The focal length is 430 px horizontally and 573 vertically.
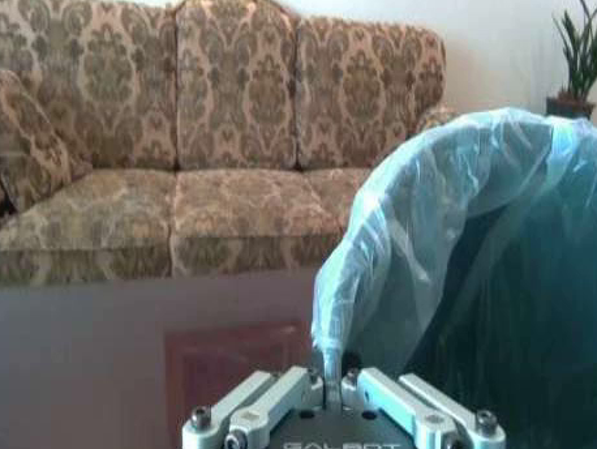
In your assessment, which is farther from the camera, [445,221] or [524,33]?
[524,33]

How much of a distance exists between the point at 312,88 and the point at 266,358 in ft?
4.400

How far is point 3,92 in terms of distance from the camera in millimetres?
1388

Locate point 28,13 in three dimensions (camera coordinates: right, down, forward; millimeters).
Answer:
(-1044, -610, 1642)

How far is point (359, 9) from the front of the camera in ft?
7.284

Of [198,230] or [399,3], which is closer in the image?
[198,230]

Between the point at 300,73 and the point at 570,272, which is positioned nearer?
the point at 570,272

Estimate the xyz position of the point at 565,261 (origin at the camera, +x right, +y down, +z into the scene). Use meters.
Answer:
(0.186, 0.019, 0.291)

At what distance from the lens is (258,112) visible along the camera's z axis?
1.895m

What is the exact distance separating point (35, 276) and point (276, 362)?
86.7 centimetres

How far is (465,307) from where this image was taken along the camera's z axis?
0.317m

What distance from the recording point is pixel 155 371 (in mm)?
728

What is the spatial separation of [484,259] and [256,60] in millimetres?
1699

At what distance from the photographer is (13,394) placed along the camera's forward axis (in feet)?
2.169

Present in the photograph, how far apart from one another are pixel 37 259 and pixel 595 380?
53.02 inches

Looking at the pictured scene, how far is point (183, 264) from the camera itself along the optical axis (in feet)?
4.375

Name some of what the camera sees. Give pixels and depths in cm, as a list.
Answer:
- whitish bag (471, 217): 29.2 cm

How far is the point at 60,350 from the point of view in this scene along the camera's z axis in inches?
29.91
